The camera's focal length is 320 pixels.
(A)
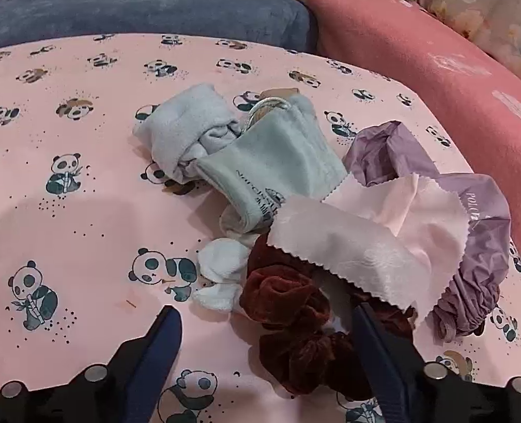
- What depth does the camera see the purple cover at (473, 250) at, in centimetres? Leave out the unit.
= 15.8
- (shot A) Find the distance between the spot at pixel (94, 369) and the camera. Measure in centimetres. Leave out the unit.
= 7.1
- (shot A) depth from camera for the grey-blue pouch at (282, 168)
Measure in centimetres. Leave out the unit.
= 17.3
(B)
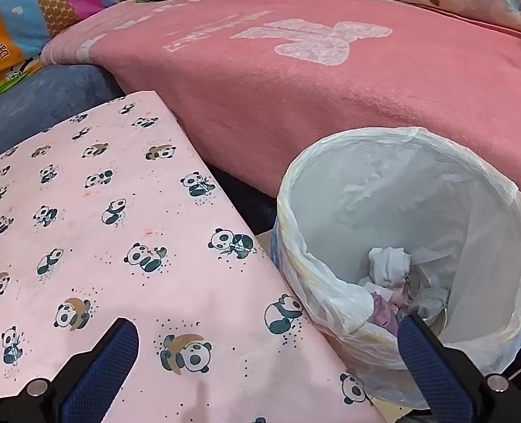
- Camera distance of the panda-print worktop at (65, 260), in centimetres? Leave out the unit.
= 24.2
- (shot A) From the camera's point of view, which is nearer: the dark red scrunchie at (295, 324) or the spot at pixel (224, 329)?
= dark red scrunchie at (295, 324)
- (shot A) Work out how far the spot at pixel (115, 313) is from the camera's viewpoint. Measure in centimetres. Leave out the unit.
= 13.5
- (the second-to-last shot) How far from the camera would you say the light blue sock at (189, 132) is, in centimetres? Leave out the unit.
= 16.5
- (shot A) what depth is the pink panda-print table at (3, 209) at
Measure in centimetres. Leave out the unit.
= 15.0
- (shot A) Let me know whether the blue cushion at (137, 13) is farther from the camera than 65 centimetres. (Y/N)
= N
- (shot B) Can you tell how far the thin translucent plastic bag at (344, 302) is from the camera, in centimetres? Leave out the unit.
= 18.3
